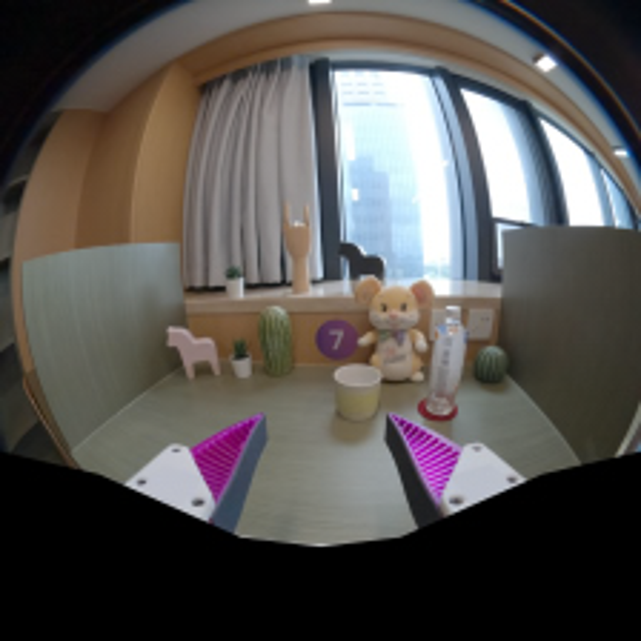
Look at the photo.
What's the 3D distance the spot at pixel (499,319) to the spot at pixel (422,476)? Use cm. Approximately 71.8 cm.
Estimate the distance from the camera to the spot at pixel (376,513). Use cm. Around 24.4 cm.
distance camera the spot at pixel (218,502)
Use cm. 6.4 cm, roughly.
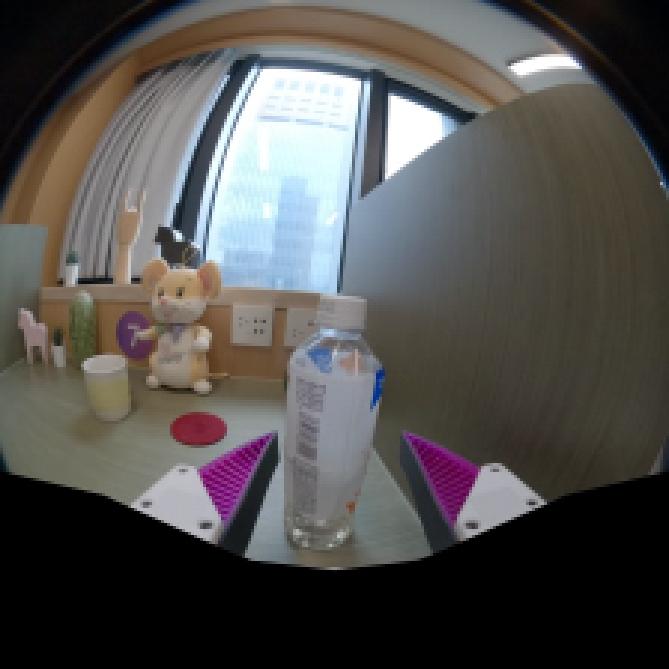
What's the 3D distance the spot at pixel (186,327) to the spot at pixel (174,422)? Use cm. Approximately 18.9 cm.
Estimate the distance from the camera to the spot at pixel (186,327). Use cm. Around 44.0 cm.
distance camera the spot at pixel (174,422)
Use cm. 33.0 cm, roughly.
